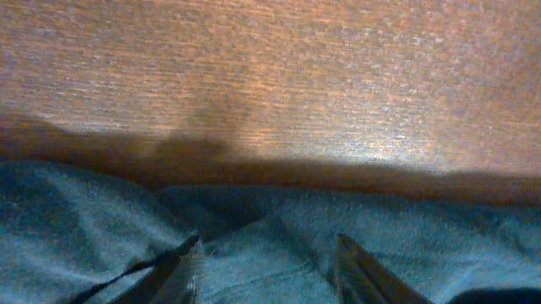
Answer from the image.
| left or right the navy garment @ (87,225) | Left |
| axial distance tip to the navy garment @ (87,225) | 1.3 centimeters |
